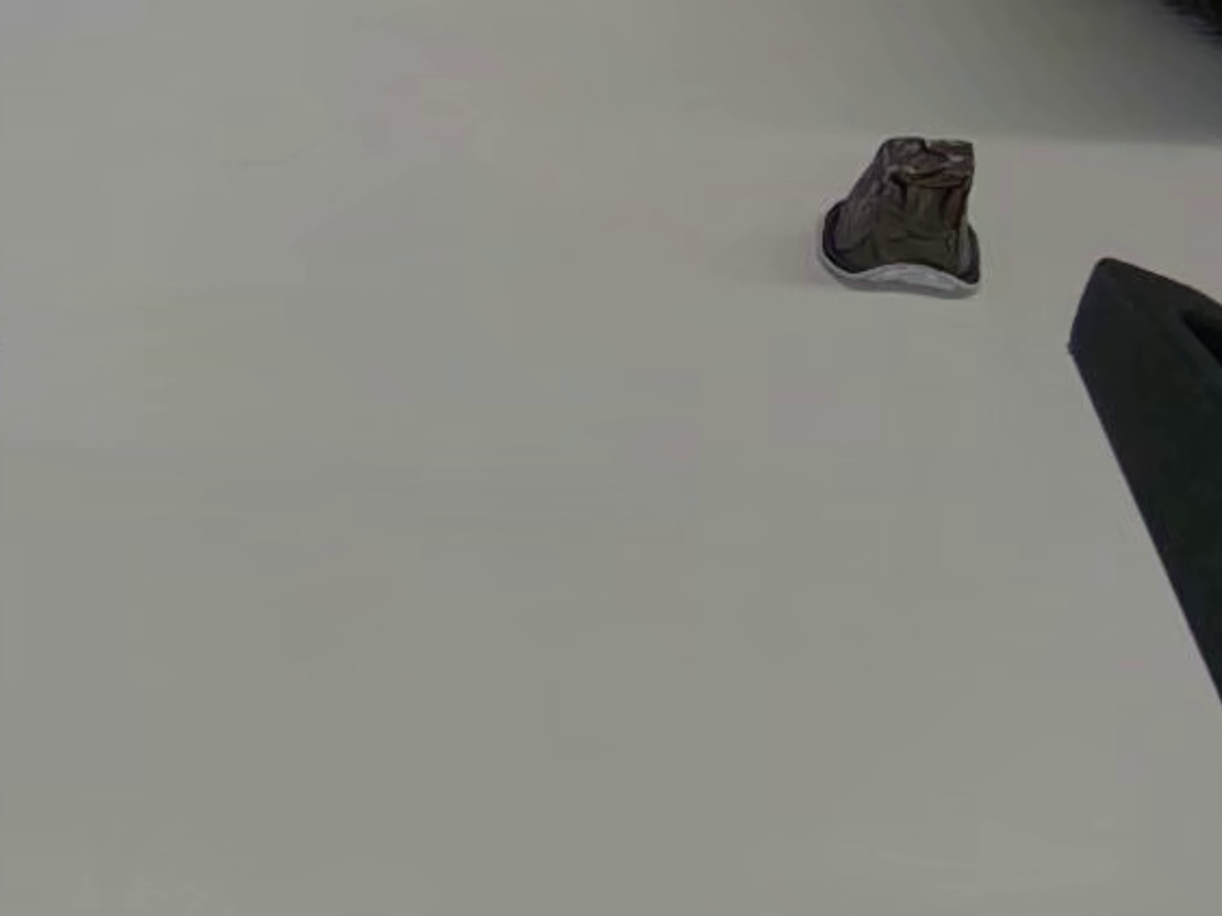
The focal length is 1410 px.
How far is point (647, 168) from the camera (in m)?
0.328
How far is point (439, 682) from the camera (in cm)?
21.7
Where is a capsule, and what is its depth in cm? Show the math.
Pixel: (904, 213)
Opposite edges: (898, 137), (898, 289)
Span in pixels = 289 - 137 = 152 px
Physical span: about 3.2 cm
Distance = focal length * physical span / span in pixels = 1410 * 3.2 / 152 = 29.7 cm
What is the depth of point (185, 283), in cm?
29.2
